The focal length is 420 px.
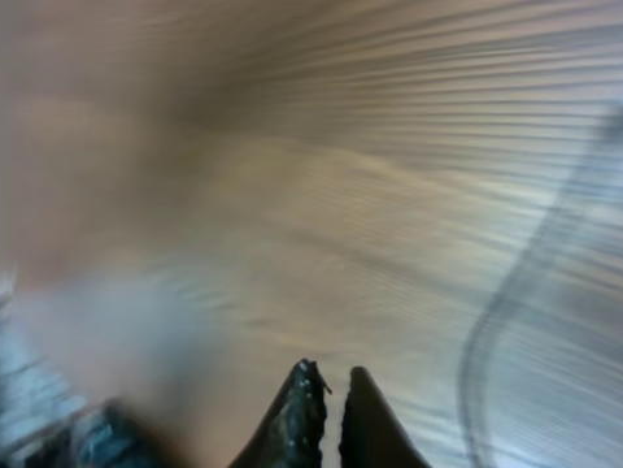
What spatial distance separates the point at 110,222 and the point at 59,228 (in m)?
0.137

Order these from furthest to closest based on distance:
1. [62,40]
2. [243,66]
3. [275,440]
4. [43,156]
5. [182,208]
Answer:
1. [43,156]
2. [62,40]
3. [182,208]
4. [243,66]
5. [275,440]

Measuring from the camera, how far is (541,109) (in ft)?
0.801

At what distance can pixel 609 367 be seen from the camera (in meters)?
0.229

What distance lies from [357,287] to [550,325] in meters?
0.136

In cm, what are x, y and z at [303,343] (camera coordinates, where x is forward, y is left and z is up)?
(36.0, 0.6, -9.3)

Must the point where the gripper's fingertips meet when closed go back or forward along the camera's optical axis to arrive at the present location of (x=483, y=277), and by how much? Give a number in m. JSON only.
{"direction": "forward", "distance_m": 0.174}

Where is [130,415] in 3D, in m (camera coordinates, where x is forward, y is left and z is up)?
(0.524, 0.218, -0.219)

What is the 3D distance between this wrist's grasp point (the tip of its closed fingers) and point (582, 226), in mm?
209

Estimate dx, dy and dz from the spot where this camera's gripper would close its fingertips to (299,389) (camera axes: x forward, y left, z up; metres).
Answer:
(-0.016, 0.009, 0.005)

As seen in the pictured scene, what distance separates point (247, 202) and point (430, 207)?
0.176 m

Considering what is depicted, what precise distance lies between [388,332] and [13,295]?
0.672 metres

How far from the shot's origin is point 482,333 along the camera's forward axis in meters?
0.271

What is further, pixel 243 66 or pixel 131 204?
pixel 131 204

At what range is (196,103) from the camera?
430 mm

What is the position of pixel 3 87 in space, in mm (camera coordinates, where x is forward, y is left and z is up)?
(707, 495, 236)

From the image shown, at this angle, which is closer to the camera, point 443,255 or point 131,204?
point 443,255

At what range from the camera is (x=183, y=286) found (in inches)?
17.84

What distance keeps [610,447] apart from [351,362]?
6.91 inches

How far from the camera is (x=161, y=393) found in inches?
19.05

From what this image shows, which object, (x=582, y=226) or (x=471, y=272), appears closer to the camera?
(x=582, y=226)

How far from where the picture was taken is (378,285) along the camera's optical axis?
315mm

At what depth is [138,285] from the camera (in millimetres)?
502

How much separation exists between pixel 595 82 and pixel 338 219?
19.1 centimetres

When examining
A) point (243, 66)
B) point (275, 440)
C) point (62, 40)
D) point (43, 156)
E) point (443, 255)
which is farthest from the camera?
point (43, 156)

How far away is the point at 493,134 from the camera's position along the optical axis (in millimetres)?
261

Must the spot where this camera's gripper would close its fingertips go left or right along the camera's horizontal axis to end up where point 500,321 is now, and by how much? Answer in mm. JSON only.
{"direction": "right", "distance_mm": 116}
